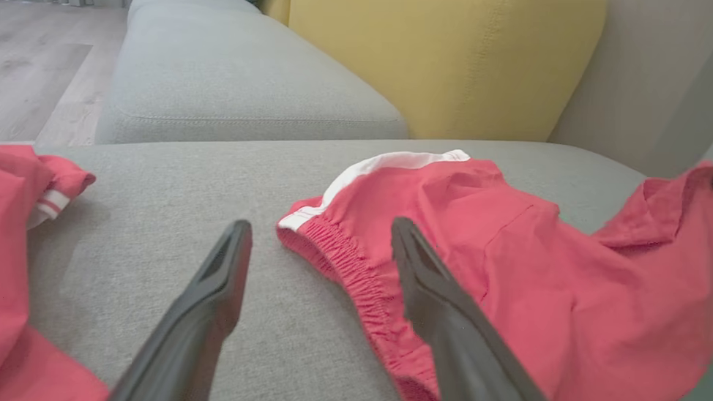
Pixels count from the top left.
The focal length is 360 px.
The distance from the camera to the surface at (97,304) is 18.8 cm.
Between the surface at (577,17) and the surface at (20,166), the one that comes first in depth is the surface at (20,166).
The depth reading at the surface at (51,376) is 14.4 cm.
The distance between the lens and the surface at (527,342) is 21.3 cm.
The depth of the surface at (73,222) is 23.3 cm.
